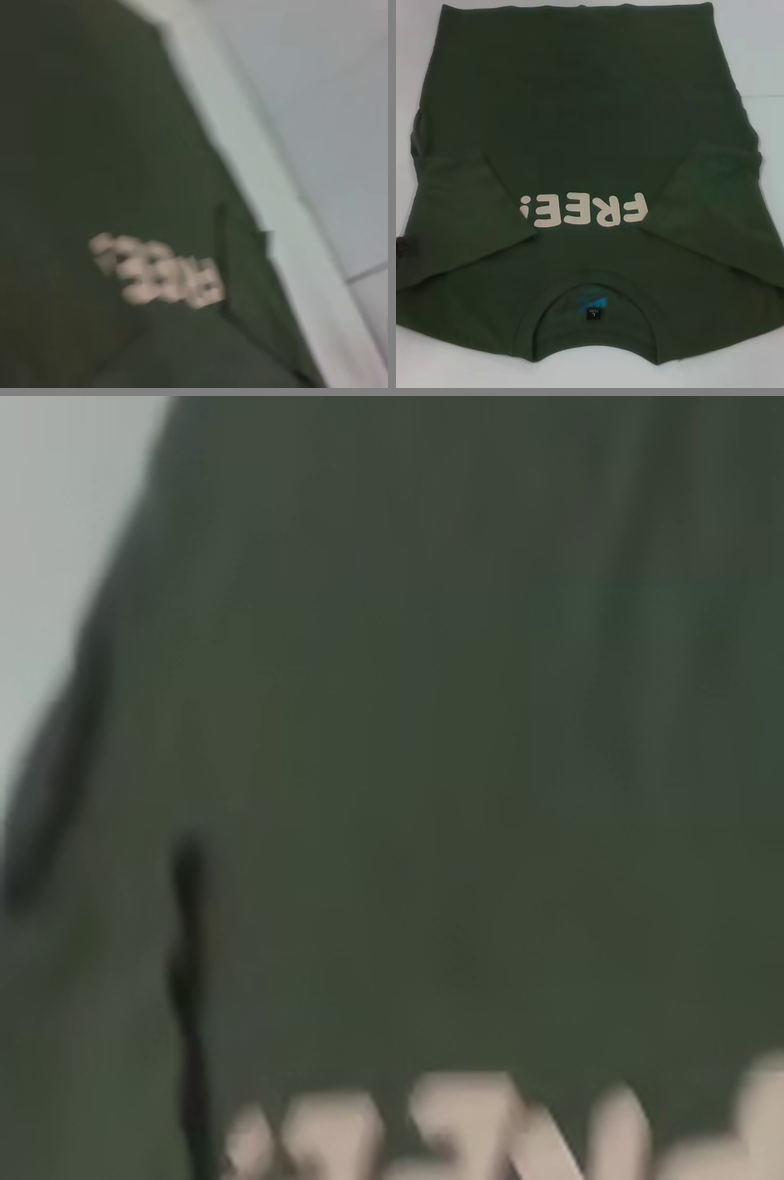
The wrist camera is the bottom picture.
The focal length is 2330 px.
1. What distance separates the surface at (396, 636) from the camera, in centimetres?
The camera is 59.0 cm from the surface at (396, 636).
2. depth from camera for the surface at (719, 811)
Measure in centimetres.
45.8 cm from the camera.
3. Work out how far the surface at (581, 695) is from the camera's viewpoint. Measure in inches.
Around 20.2 in.
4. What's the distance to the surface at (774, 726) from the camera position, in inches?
It's 18.0 in away.
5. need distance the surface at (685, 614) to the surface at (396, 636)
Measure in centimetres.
It's about 11.0 cm.
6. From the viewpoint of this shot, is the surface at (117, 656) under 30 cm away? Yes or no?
No.
